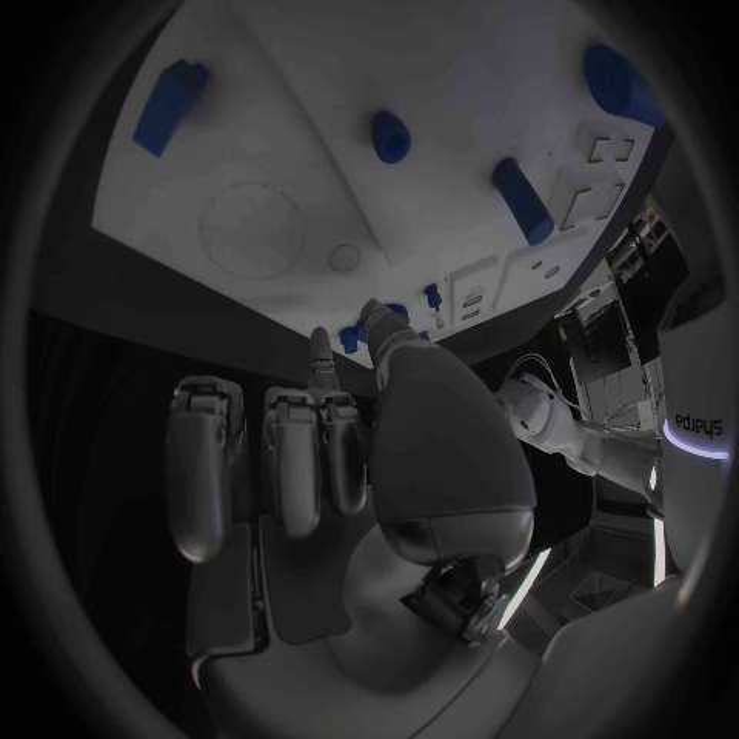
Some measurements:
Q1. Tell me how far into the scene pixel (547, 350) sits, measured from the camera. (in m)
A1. Around 1.011m.

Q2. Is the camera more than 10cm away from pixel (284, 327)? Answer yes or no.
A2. Yes.

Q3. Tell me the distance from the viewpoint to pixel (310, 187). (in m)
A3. Somewhere near 0.089m.

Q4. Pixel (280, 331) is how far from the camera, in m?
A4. 0.206m.

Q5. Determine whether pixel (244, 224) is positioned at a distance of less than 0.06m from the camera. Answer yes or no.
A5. No.

